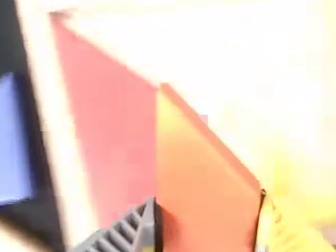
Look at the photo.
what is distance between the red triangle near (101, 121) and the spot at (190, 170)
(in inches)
2 inches
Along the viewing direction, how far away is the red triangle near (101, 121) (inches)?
7 inches
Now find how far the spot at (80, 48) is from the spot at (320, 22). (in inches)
3 inches
